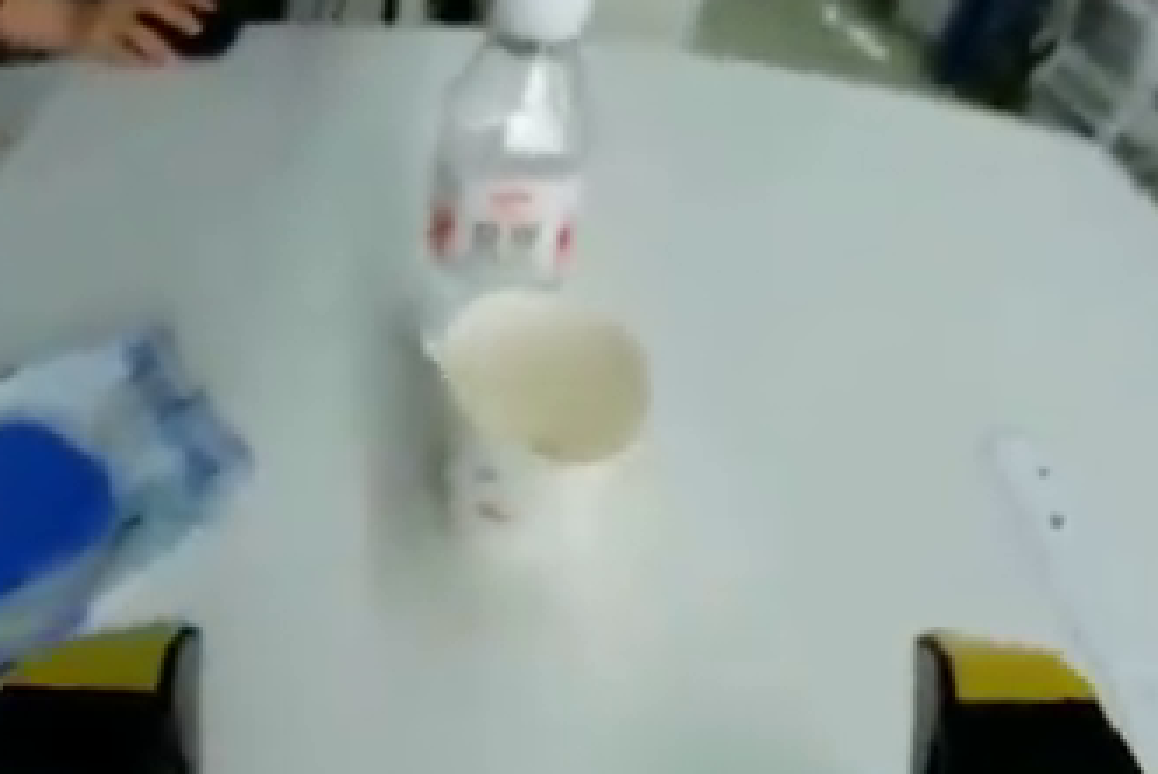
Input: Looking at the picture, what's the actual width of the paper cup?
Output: around 61 mm
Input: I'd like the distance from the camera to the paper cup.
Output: around 265 mm
